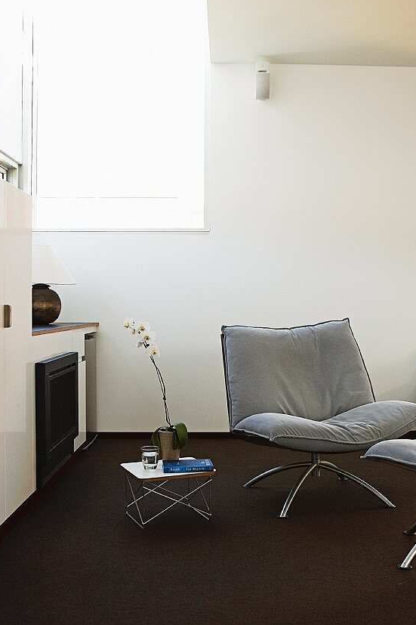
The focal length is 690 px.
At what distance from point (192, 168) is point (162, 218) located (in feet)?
1.47

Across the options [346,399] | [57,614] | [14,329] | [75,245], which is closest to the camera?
[57,614]

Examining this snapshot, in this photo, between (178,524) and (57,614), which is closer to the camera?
(57,614)

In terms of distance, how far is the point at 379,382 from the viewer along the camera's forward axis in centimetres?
518

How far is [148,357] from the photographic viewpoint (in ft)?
16.8

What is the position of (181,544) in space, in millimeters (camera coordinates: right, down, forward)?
(-109, 966, 2885)

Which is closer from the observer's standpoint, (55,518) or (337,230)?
(55,518)

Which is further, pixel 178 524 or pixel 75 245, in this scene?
pixel 75 245

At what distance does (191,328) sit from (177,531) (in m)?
2.26

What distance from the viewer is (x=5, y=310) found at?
9.57 ft

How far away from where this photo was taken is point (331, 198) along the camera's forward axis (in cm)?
518

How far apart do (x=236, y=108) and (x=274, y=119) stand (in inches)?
11.8

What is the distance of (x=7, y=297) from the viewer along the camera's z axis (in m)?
2.96

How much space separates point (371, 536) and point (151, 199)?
315 centimetres

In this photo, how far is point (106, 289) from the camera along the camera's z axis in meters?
5.13

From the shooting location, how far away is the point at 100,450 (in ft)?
15.6

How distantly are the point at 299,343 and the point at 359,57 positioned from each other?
2430 millimetres

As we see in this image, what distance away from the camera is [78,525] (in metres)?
3.14

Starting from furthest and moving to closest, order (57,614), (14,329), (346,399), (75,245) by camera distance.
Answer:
(75,245) > (346,399) > (14,329) > (57,614)

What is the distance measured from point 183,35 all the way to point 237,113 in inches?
29.7

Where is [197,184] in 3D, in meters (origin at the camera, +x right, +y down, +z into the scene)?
(-0.08, -0.97, 5.22)

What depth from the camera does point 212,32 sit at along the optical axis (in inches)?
180

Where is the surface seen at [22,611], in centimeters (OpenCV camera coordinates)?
(-60, 96, 225)
